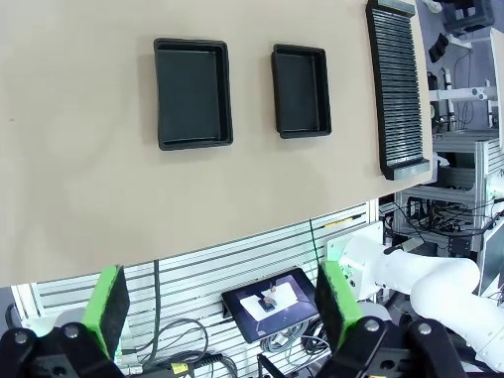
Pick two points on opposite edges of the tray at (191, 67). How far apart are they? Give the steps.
Real span ≈ 12.8 cm
Opposite edges: (158, 94), (228, 91)
Span in pixels = √((228 - 158)² + (94 - 91)²) = 70 px
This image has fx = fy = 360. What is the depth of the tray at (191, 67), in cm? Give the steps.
Depth = focal length × real span / span in pixels = 360 × 12.8 / 70 = 65.8 cm
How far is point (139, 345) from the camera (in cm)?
74.3
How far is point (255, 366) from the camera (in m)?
0.914
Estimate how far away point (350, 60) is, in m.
0.808
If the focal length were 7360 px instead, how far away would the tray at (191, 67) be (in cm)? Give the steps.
Depth = focal length × real span / span in pixels = 7360 × 12.8 / 70 = 1345.8 cm
